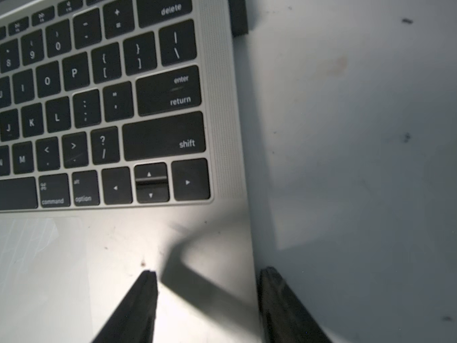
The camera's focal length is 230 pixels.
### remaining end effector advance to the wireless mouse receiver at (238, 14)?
4.4 cm.

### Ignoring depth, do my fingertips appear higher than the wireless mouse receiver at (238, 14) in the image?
Nope.

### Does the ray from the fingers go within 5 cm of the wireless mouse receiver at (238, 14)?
Nope.

